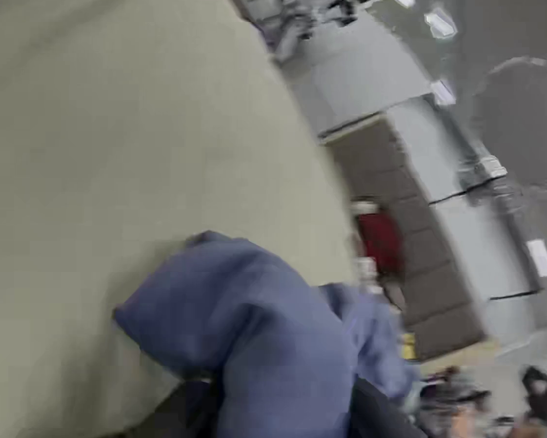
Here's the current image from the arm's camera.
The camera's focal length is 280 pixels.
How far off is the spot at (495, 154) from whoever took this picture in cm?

approx. 121 centimetres

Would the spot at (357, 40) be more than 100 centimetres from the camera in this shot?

yes

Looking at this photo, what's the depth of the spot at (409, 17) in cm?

approx. 639 centimetres

